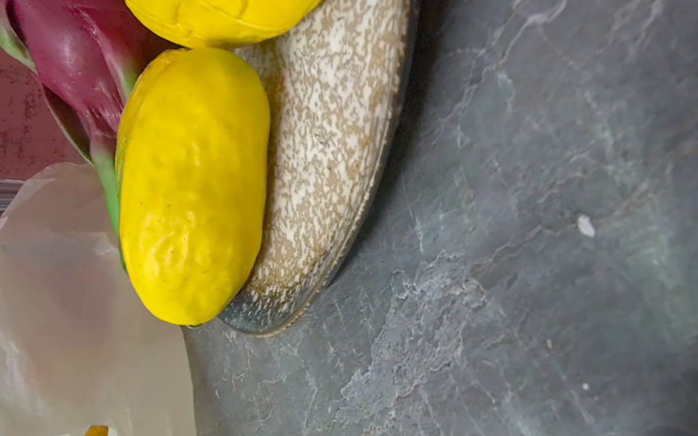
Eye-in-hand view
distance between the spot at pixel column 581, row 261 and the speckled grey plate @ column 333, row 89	117 millimeters
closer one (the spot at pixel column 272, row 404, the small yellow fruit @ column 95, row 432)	The spot at pixel column 272, row 404
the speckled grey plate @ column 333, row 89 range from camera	185 millimeters
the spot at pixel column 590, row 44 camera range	104 millimeters
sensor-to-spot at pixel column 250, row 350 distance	279 millimeters
